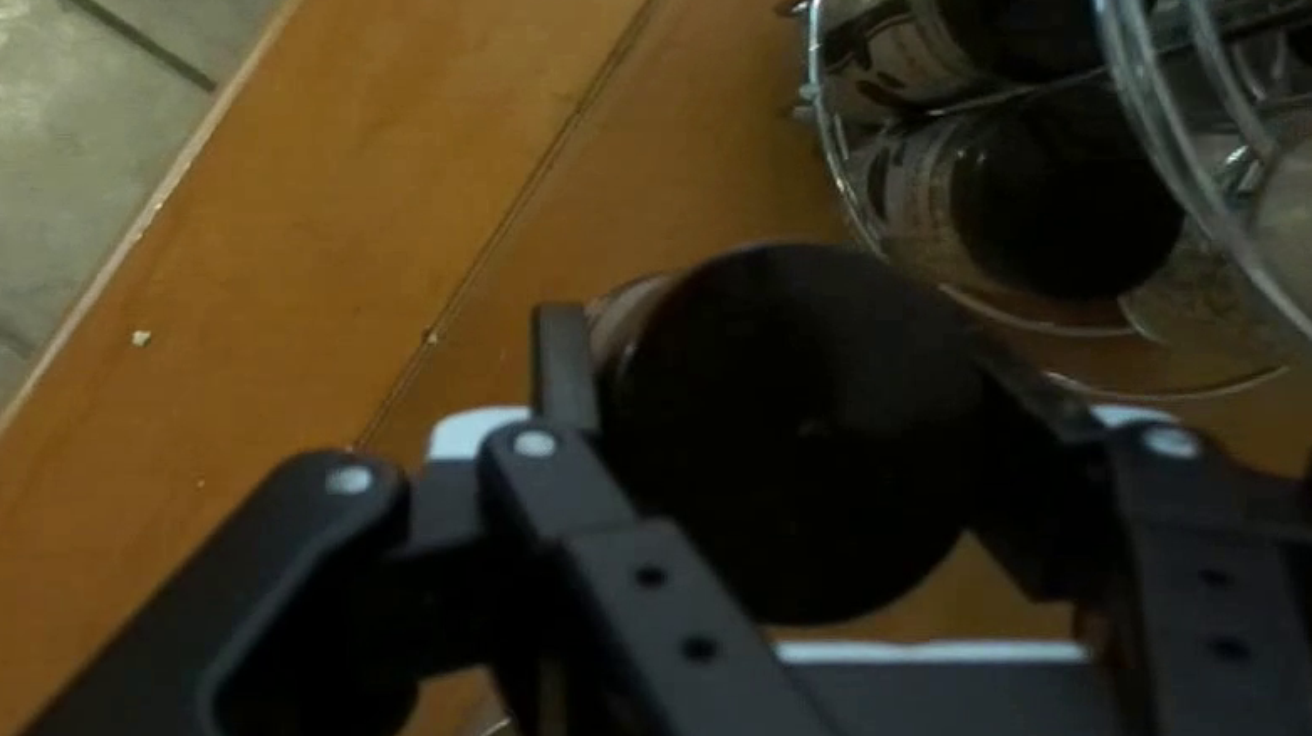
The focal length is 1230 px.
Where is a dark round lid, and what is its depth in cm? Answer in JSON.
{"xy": [806, 461], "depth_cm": 13.2}
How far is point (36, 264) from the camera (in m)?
1.154
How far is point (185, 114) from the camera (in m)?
1.174
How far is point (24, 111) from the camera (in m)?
1.162
